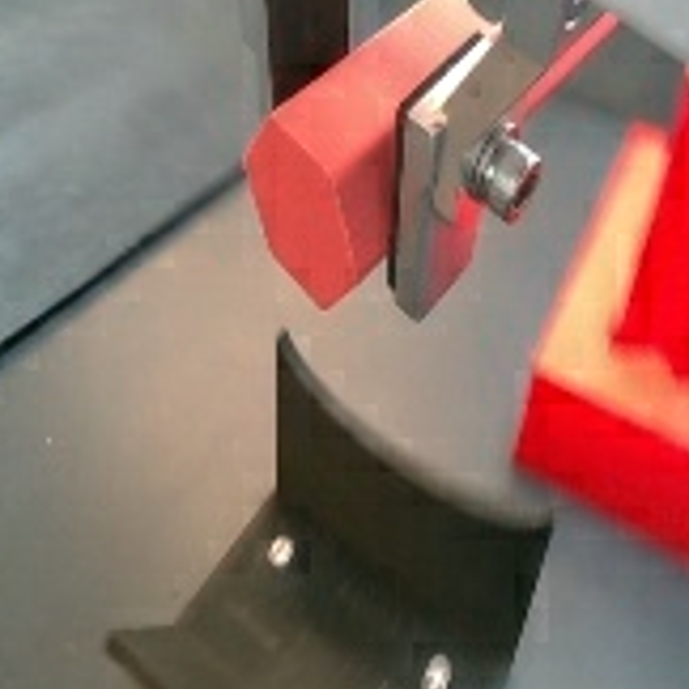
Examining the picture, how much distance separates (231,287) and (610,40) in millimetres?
367

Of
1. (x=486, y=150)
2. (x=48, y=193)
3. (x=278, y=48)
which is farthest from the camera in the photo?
(x=48, y=193)

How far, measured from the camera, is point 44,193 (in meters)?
0.39

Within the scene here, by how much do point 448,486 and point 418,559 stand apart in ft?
0.11

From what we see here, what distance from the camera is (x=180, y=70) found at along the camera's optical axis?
0.47 m

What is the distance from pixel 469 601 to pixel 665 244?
0.471 feet

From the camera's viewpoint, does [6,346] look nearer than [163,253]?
Yes

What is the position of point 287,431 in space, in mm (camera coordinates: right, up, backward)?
(-25, -29, -291)

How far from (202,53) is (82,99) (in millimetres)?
102

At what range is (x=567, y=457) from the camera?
0.32 meters

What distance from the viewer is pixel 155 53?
460 millimetres

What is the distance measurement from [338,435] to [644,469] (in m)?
0.14

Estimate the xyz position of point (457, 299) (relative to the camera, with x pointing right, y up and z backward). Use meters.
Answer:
(0.071, 0.021, -0.418)

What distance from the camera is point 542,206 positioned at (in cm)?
49.0

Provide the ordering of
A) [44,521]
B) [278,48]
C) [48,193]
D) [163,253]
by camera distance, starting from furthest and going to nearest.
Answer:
[163,253] → [48,193] → [44,521] → [278,48]

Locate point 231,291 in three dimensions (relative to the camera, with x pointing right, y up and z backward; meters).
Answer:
(-0.070, 0.025, -0.410)

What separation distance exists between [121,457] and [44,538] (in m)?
0.05

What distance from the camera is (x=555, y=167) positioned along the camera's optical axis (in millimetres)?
527

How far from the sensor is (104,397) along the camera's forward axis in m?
0.35

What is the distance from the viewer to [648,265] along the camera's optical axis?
0.976 feet

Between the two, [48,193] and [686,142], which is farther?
[48,193]

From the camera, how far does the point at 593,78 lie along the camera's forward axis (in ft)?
1.88

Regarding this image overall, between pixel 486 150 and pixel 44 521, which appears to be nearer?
pixel 486 150
